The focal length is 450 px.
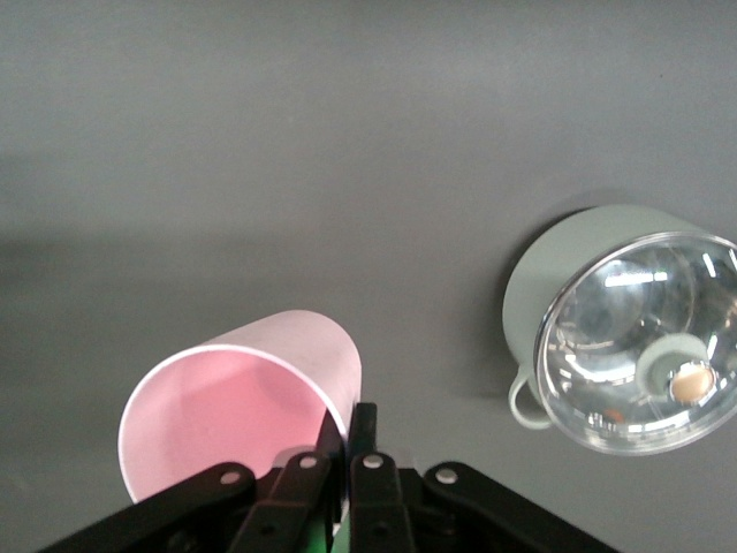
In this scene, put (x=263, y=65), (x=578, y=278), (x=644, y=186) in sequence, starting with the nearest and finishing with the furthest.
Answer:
(x=578, y=278) < (x=263, y=65) < (x=644, y=186)

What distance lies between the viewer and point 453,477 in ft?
0.356

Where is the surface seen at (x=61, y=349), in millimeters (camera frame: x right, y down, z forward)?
(-409, 94, 583)

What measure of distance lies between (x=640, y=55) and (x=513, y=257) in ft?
0.829

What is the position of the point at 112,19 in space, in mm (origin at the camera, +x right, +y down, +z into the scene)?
(-267, -267, 454)

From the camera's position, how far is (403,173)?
1.678 feet

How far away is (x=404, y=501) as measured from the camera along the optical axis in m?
0.104

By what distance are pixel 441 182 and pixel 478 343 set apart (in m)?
0.219

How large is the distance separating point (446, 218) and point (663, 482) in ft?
1.786

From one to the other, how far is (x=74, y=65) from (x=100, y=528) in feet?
1.751

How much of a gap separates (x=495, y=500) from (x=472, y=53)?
0.475 meters

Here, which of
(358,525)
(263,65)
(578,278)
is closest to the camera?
(358,525)

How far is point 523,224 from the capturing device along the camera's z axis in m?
0.534

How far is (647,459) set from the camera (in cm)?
66.0

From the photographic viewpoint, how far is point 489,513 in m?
0.096

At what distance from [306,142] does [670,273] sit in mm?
436

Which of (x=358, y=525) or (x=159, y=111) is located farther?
(x=159, y=111)

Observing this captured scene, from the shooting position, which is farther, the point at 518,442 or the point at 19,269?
the point at 518,442

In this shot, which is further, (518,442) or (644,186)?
(518,442)

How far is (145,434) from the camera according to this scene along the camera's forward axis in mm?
150

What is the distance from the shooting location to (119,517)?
0.315 feet

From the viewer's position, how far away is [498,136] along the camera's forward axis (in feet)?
1.636

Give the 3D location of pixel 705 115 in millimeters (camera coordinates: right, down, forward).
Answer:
(373, -182, 493)
